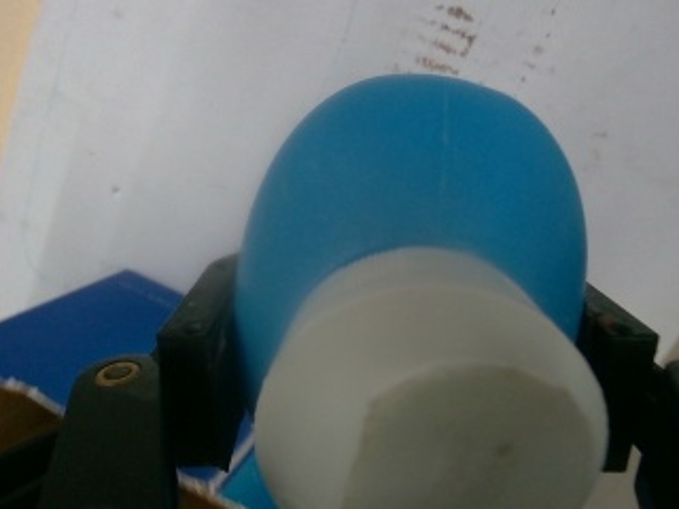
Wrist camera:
Would the white cap near (438, 391) be more than 38 mm from the camera in this shot? Return JSON.
Answer: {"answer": true}
Of the spot at pixel (75, 357) and the blue bottle near (416, 200), which sits deeper in the scene? Return JSON.
Answer: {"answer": "spot at pixel (75, 357)"}
What depth would a depth sensor at the camera report for the spot at pixel (54, 253), in mm? Return JSON.
Answer: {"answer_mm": 346}
